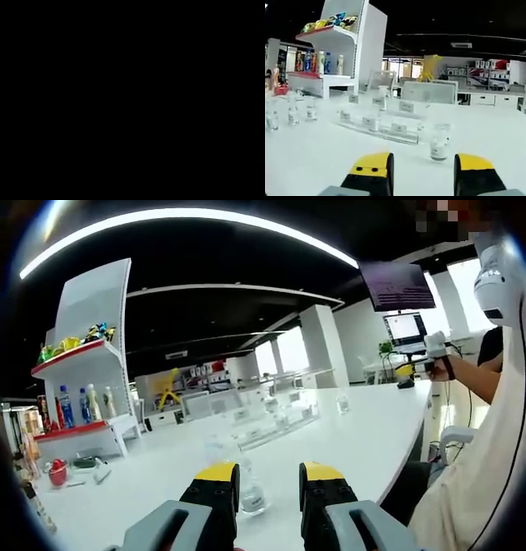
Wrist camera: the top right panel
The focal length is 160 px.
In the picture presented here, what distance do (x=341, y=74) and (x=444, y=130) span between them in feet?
3.878

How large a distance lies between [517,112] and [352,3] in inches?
67.43

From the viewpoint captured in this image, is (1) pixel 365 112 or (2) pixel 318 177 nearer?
(2) pixel 318 177

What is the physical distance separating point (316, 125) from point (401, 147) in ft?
1.104

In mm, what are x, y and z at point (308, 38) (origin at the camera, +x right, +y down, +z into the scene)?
(-907, -553, 1333)

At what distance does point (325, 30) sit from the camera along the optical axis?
3.576ft

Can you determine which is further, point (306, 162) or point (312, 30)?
point (312, 30)

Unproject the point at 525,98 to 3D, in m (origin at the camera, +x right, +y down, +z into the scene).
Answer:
(2.015, 0.065, 1.853)

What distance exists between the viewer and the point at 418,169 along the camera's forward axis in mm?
317

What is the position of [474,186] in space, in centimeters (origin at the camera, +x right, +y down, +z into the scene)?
(3.6, 4.6, 6.3)

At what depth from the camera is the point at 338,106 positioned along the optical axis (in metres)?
0.887

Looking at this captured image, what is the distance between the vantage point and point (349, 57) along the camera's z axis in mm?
1340

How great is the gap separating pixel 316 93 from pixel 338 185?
3.319 feet

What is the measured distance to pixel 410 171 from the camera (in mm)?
312

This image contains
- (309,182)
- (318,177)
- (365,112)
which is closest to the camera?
(309,182)

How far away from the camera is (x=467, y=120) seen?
28.41 inches

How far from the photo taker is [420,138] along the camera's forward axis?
46.4 centimetres

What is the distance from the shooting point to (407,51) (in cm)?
566.9

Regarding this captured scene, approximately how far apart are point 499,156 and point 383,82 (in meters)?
2.136

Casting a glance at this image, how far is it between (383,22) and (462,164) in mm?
4215

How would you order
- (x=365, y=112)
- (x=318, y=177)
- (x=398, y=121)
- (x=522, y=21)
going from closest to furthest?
(x=318, y=177), (x=398, y=121), (x=365, y=112), (x=522, y=21)

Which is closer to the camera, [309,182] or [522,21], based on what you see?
[309,182]

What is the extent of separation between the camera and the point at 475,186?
0.062 metres
